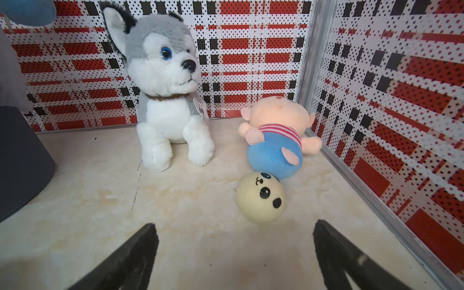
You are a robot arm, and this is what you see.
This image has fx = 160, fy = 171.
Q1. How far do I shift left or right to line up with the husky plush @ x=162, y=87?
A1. left by 0.109 meters

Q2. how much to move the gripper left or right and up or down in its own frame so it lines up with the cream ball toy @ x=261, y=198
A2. right by 0.035 meters; down by 0.066 meters

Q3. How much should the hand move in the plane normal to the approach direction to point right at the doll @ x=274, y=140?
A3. right by 0.060 meters; down by 0.020 meters

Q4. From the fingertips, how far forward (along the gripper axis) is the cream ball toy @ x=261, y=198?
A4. 0.096 meters

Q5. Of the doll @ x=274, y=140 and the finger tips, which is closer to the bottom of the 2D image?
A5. the finger tips

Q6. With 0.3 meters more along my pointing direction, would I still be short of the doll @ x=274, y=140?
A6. no

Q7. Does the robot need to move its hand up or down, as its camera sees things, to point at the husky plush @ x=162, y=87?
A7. up

